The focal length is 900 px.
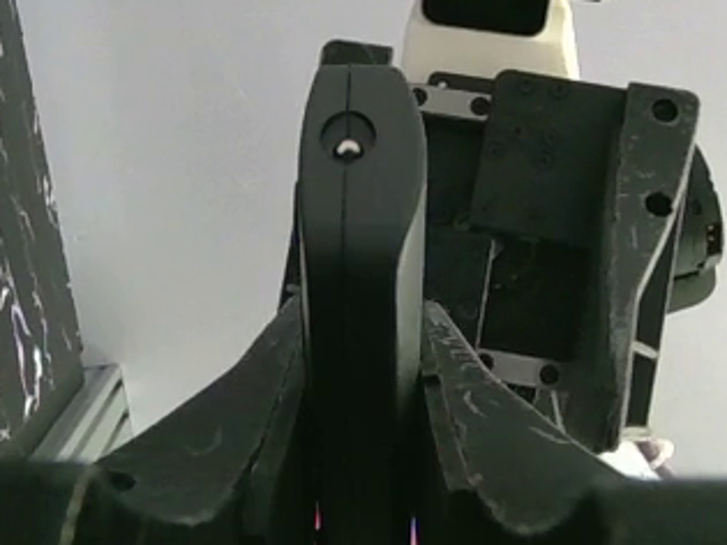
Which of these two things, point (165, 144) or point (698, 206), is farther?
point (165, 144)

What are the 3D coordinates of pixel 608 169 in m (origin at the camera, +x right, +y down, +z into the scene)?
(0.073, -0.031, 0.264)

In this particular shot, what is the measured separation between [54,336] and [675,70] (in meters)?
0.53

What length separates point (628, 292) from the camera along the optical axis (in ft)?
0.71

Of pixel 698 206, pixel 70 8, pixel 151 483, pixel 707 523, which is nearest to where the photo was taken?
pixel 707 523

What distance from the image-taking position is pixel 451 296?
268mm

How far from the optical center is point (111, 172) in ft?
2.47

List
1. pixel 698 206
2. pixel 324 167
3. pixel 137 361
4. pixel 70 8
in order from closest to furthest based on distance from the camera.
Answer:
pixel 324 167
pixel 698 206
pixel 70 8
pixel 137 361

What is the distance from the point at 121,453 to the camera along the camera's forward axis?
0.09 metres

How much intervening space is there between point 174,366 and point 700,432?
479 mm

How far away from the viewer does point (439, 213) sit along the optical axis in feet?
0.92

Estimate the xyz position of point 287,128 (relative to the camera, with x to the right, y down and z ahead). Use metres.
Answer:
(-0.063, -0.121, 0.744)

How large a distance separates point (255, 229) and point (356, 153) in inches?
26.66

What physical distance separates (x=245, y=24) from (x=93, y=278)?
10.00 inches

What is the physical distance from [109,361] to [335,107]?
74.0cm

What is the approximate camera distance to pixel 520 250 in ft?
0.90

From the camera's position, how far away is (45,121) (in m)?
0.74

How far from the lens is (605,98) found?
27.3 centimetres

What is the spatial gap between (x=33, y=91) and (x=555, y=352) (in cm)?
51.2

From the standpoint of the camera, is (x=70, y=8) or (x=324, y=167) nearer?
(x=324, y=167)

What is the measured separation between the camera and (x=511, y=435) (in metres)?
0.09

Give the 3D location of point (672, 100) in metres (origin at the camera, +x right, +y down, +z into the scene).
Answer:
(0.091, -0.051, 0.261)

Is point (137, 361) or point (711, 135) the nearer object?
point (711, 135)
